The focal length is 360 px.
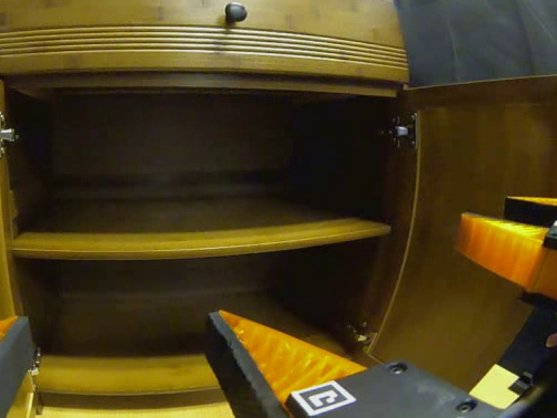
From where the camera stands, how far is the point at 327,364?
11.3 cm

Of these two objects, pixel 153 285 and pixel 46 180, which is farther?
pixel 153 285

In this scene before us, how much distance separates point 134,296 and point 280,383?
0.745 m

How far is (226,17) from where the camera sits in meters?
0.360

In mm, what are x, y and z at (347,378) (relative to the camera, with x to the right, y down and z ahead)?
(28, 57, 97)

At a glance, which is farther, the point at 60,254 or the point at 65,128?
the point at 65,128

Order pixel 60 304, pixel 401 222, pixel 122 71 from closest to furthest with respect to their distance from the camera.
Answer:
pixel 122 71
pixel 401 222
pixel 60 304

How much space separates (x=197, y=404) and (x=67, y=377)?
23.5 centimetres

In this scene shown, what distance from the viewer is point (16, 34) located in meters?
0.257

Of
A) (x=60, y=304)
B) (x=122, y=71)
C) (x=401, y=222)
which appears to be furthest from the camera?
(x=60, y=304)

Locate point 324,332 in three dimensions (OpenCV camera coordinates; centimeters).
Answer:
(11.9, 28.4, 70.4)

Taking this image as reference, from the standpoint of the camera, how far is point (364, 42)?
439 millimetres

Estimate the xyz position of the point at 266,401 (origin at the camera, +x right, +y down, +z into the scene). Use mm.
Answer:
(4, 63, 91)

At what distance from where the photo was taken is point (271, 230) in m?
0.508

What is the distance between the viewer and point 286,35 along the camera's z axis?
0.393m

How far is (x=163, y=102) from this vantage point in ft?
2.191

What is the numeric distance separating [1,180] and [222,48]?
0.303 m

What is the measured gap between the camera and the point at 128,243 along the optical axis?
0.396m

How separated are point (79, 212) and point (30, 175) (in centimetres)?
11.8

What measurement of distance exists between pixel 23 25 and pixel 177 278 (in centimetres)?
67.2

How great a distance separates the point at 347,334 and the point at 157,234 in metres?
0.435

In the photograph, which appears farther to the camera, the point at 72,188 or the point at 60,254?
the point at 72,188

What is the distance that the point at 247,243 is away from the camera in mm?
443
